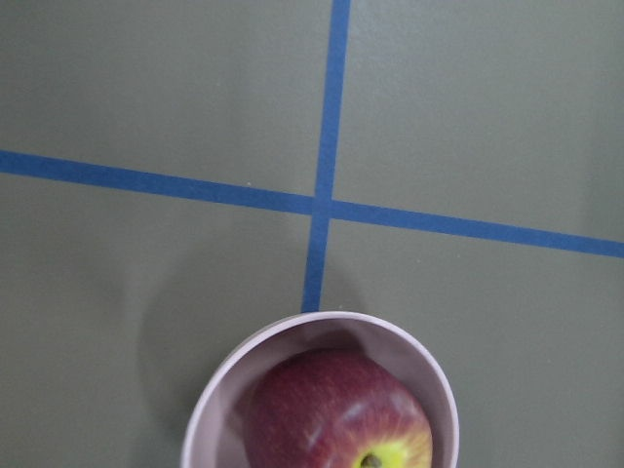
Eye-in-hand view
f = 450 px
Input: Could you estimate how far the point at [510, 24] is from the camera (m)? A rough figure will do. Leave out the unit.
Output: 0.27
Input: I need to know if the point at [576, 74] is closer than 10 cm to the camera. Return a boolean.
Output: false
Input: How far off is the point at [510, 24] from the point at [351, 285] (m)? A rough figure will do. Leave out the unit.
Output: 0.18
